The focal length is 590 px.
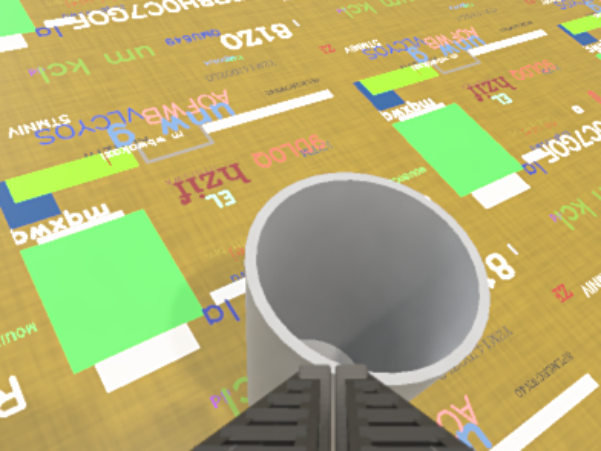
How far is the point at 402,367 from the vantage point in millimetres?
203

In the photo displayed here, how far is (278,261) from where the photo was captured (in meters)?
0.192

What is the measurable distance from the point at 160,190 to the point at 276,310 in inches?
3.91

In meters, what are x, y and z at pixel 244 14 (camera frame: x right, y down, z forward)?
(-0.037, -0.138, 0.384)

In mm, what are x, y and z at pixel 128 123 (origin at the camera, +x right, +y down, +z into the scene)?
(-88, -52, 304)

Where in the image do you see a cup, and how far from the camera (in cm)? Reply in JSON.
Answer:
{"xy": [359, 286], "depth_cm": 21.5}

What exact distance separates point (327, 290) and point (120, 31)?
0.731 feet

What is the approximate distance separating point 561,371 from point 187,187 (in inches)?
7.44

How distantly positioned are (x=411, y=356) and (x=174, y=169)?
0.501 ft

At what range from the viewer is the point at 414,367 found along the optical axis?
0.626 ft

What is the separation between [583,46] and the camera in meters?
0.438

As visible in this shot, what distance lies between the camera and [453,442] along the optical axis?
3.32 inches

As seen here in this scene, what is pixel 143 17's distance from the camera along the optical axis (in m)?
0.362

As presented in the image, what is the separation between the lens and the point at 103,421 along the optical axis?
212 millimetres

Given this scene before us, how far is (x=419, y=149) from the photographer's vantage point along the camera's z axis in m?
0.331
